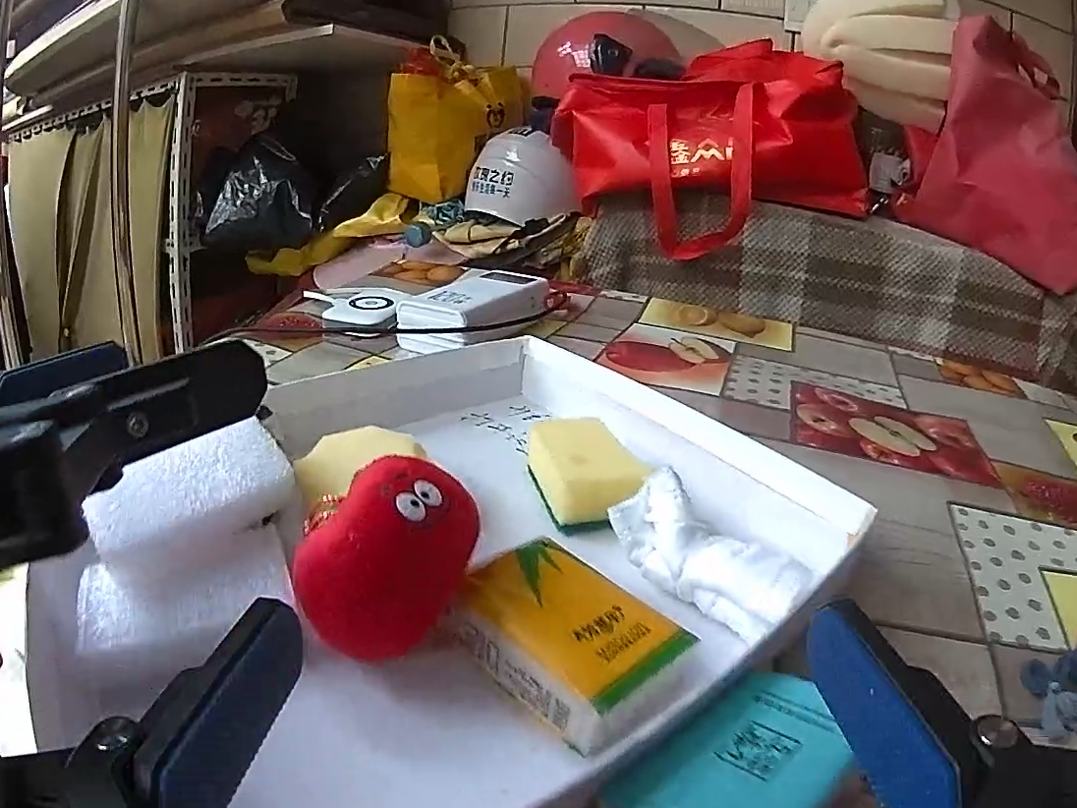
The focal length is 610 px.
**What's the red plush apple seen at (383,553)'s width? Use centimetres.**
4.5 cm

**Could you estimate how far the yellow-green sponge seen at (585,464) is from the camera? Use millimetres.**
274 mm

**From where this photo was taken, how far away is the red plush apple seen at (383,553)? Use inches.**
6.7 in

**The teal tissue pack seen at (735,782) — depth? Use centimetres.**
12.9 cm

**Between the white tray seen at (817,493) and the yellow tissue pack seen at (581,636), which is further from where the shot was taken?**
the white tray

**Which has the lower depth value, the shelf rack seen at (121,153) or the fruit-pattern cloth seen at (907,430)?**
the fruit-pattern cloth

